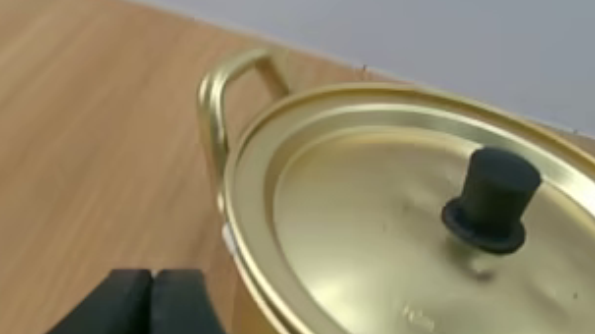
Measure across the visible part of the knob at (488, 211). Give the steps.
Real size ≈ 3.3 cm
Endpoints: (474, 248), (511, 151)
Apparent size = √((511 − 474)² + (248 − 151)²) = 104 px
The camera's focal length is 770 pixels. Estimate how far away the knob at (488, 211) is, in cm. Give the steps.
Distance = focal length × real size ÷ apparent size = 770 × 3.3 ÷ 104 = 24.4 cm
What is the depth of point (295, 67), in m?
0.471
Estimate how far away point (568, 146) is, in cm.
30.6
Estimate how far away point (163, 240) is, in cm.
32.1
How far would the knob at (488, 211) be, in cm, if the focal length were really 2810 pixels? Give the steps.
Distance = focal length × real size ÷ apparent size = 2810 × 3.3 ÷ 104 = 89.2 cm
